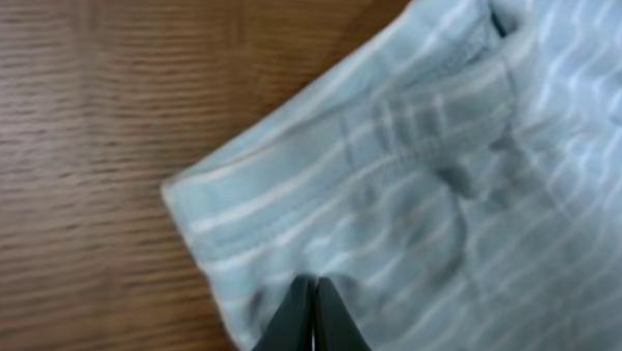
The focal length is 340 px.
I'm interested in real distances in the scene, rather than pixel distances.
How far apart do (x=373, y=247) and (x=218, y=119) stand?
0.059 metres

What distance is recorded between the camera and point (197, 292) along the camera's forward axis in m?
0.093

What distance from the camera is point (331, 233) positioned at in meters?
0.099

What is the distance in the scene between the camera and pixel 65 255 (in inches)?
3.39

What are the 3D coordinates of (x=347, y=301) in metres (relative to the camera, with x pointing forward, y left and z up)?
(0.101, -0.011, -0.038)

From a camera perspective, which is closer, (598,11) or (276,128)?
(276,128)

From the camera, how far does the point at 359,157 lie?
0.325ft

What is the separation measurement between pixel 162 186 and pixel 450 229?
8.8 centimetres

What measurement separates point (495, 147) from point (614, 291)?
7.8 cm

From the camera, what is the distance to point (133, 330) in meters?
0.090

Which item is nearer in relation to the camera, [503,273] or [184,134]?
[184,134]

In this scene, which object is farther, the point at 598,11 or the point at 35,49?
the point at 598,11

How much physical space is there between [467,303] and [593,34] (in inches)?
4.09

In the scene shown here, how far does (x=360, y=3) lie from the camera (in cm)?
9.9

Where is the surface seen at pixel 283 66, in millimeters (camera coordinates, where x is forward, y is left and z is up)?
(95, 8, 31)

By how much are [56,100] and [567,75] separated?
0.156 metres

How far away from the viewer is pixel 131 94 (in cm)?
8.7

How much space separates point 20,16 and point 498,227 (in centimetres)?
14.7

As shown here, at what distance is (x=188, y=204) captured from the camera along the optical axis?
9.0 cm

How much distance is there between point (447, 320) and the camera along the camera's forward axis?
0.358 feet

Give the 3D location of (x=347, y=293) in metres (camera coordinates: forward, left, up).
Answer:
(0.101, -0.011, -0.035)
